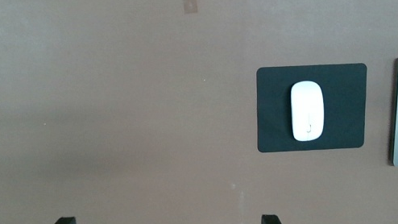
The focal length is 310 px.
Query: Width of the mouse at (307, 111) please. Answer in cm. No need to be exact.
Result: 6 cm
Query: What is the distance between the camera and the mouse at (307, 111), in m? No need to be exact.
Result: 0.57 m
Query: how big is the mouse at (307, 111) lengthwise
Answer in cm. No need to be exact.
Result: 11 cm
